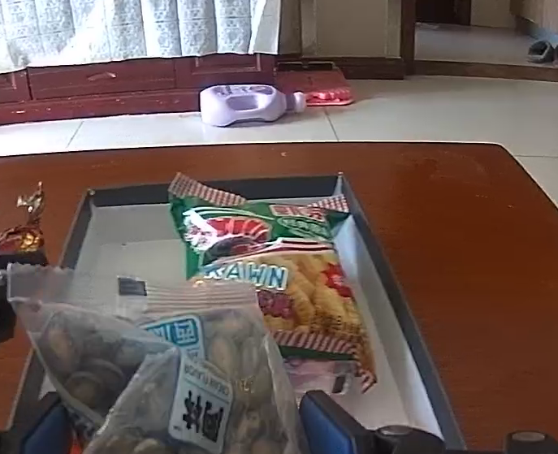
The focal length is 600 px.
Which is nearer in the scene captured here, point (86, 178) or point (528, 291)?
point (528, 291)

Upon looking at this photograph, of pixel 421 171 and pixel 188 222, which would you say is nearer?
pixel 188 222

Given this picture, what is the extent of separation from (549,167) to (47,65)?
1590mm

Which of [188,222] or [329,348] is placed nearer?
[329,348]

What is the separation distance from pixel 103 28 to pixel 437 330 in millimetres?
1734

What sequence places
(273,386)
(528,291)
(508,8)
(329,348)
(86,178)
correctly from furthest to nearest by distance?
(508,8), (86,178), (528,291), (329,348), (273,386)

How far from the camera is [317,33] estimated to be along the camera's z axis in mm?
2217

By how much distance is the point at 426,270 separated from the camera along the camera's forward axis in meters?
0.378

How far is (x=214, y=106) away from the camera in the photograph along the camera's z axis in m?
1.799

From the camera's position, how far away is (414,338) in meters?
0.259

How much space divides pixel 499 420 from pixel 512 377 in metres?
0.032

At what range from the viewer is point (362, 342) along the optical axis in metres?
0.266

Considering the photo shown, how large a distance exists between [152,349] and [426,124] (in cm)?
186.5

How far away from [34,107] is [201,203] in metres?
1.817

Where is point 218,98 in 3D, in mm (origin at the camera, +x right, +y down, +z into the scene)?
(-176, -390, 1798)

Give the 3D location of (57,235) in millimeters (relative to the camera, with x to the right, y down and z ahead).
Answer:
(-156, 5, 406)

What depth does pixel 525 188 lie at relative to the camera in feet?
1.556

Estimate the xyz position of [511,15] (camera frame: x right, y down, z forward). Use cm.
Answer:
(145.7, -128.7, 336.0)

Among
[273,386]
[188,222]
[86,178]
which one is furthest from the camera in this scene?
[86,178]

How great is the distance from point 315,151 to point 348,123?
136.3 centimetres

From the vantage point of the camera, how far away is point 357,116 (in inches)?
75.40

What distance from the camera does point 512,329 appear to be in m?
0.325

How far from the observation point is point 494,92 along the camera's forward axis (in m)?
2.205
